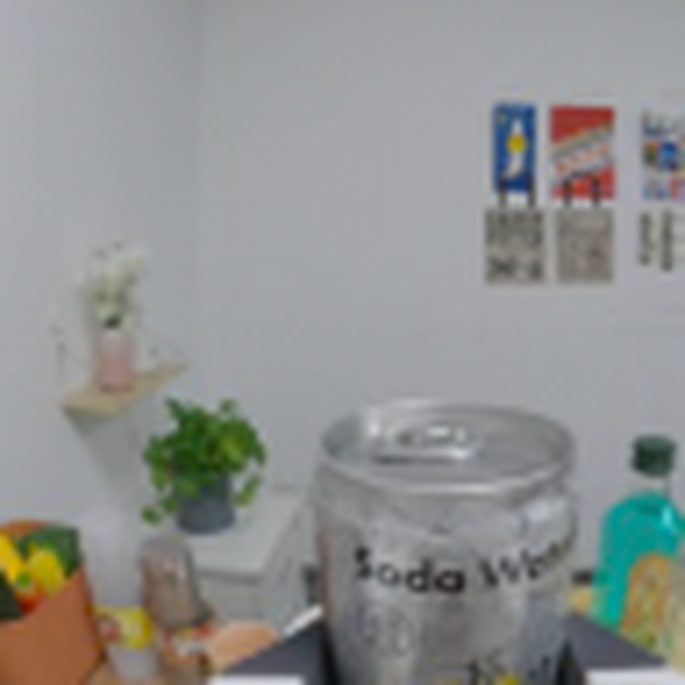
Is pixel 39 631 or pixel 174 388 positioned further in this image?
pixel 174 388

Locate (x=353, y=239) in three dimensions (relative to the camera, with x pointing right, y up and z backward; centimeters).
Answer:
(2.9, 32.1, -192.4)

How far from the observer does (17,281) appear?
110.0 cm

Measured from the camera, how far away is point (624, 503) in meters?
0.23

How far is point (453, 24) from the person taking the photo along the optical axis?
174.9 cm

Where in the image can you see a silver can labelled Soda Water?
(445, 631)

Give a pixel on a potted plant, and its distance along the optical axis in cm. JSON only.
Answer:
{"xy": [203, 467], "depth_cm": 132.3}

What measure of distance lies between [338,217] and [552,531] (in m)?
1.87

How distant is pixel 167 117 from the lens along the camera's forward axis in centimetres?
171.7

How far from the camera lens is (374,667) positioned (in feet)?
0.33

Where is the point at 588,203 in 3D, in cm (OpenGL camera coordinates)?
(74.7, 42.8, -177.4)

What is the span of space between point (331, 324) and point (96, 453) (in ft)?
2.85

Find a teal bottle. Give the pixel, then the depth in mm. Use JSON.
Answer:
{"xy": [645, 560], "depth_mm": 217}

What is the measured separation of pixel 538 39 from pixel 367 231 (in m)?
0.82

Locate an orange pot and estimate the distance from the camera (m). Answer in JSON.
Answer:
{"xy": [10, 631], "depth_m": 0.511}

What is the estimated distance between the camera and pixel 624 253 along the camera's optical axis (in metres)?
1.78

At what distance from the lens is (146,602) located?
2.051 ft

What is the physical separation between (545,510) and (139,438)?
165.8 centimetres

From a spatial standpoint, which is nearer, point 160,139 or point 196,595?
point 196,595

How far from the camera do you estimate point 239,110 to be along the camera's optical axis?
1.91m
